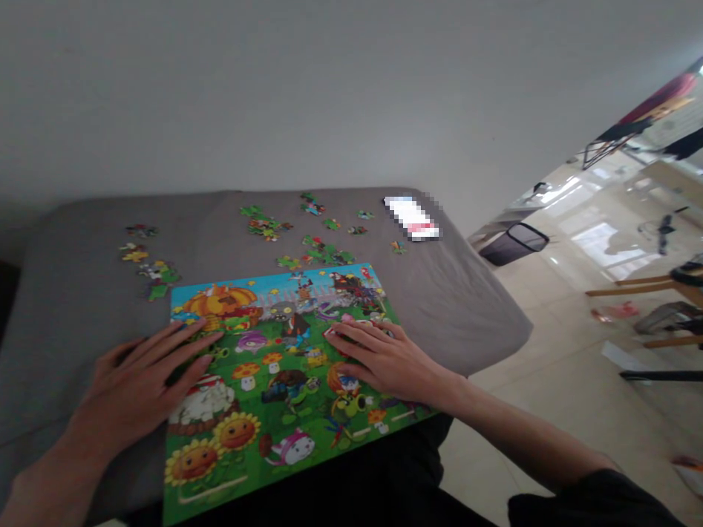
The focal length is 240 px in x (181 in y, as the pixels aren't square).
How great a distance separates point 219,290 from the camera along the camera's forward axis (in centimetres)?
34.4

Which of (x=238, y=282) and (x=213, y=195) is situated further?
(x=213, y=195)

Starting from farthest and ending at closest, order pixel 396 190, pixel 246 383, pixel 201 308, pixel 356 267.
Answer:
pixel 396 190, pixel 356 267, pixel 201 308, pixel 246 383

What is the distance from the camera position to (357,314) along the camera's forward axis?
364 millimetres

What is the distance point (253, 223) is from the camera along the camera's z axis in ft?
1.408

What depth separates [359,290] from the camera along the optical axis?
38.8 cm

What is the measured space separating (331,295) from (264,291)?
9.9 cm

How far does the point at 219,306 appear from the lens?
330 mm

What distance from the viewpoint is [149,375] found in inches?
9.50

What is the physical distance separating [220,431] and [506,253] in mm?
1492

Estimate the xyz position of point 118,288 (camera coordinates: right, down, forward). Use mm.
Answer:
(-298, 44, 317)

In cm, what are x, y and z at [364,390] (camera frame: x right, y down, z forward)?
(1.7, 21.4, 29.6)

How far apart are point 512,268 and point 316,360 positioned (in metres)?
1.503

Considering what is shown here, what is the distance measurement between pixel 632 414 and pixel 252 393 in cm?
162.3

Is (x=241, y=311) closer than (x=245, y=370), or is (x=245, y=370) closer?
(x=245, y=370)

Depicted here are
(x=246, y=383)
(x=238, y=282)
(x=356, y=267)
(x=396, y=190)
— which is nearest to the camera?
(x=246, y=383)

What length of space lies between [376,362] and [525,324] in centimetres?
30.3

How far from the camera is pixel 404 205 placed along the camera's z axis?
0.540m

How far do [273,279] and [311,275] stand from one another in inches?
2.26

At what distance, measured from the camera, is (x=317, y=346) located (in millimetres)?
322

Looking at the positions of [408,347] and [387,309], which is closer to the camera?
[408,347]

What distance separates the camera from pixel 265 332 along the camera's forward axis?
32.1 cm

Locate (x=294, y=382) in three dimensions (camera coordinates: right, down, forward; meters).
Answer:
(-0.068, 0.192, 0.289)
